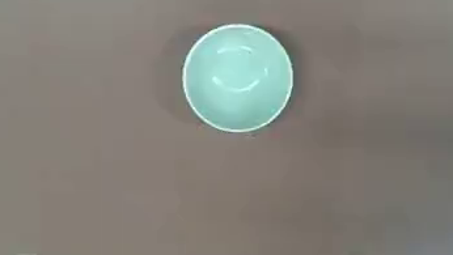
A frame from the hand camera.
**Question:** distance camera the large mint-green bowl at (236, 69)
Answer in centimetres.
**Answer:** 59

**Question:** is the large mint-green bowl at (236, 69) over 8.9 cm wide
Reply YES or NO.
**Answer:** YES.

